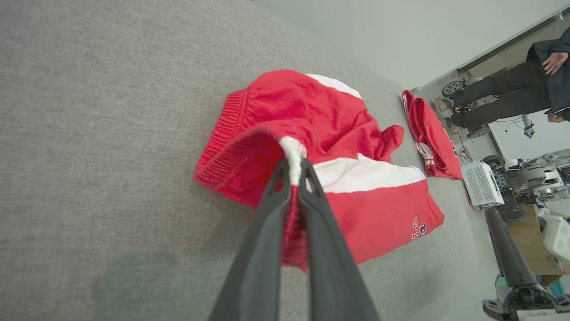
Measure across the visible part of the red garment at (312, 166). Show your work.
Actual size ≈ 20.6 cm
Endpoints: (234, 92), (396, 247)
Size in the image = √((396 − 234)² + (247 − 92)²) = 224 px
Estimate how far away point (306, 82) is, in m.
0.225
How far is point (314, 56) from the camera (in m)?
0.339
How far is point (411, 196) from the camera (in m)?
0.259
